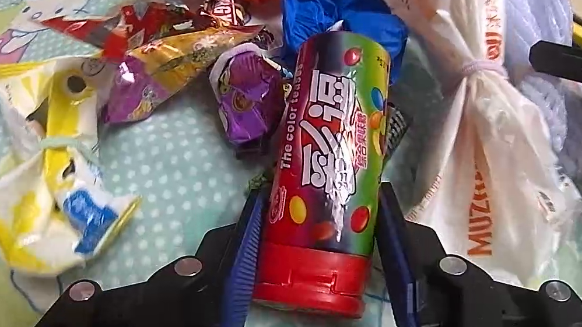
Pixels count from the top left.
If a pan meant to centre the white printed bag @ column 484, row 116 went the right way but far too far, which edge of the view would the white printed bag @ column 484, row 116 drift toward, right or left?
left
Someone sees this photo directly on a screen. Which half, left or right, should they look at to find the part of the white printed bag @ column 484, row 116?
right
